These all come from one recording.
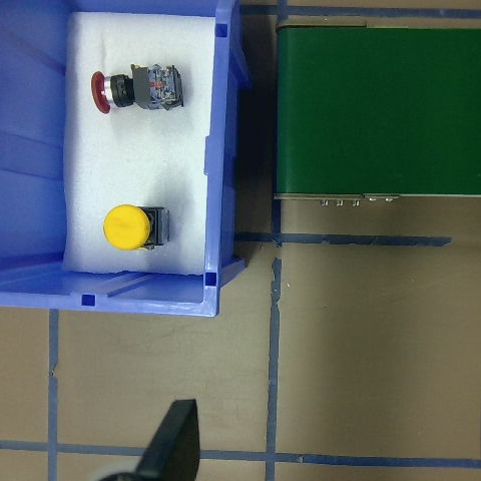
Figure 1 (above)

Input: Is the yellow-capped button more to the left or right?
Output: Left
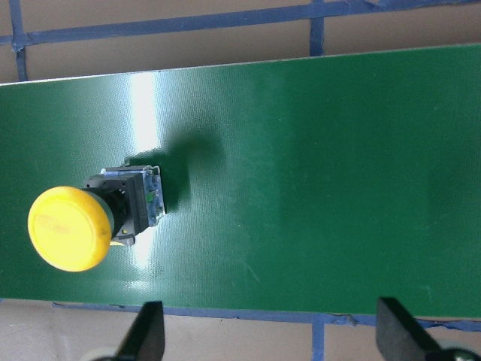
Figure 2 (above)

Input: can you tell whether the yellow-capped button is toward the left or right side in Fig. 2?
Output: Left
